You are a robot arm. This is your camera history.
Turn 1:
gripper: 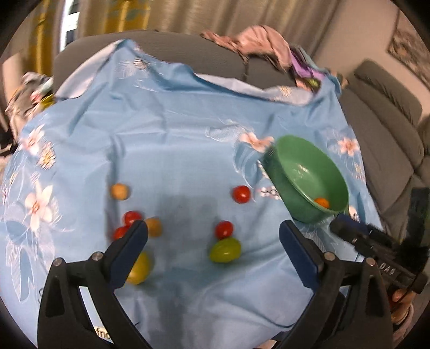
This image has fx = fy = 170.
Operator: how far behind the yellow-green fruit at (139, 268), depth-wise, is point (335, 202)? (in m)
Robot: Approximately 0.153 metres.
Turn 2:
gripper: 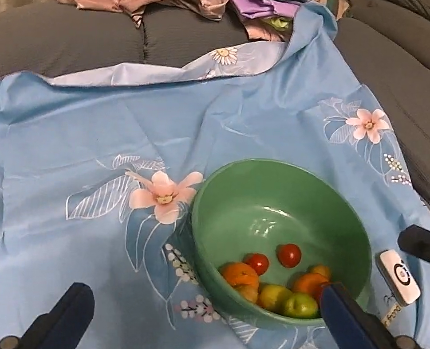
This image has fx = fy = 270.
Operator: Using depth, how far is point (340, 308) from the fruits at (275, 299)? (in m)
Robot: Approximately 0.180 metres.
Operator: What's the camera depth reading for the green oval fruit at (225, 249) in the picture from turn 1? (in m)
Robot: Approximately 0.197 metres.
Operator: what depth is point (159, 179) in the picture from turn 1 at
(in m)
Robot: Approximately 0.270 metres.
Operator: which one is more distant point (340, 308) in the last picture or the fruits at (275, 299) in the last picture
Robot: The fruits at (275, 299) in the last picture.
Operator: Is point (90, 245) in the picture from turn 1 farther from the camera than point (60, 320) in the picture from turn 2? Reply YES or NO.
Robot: YES.
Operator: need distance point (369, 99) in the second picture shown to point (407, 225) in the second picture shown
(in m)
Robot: Approximately 0.373 metres.
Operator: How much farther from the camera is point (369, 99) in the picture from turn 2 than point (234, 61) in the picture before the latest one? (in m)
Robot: 0.100 metres.
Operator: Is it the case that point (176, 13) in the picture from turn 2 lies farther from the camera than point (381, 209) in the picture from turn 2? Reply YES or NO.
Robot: YES.
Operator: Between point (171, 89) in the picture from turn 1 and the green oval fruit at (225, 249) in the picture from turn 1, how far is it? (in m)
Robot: Approximately 0.513 metres.
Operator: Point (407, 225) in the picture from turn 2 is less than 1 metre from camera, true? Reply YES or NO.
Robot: YES.
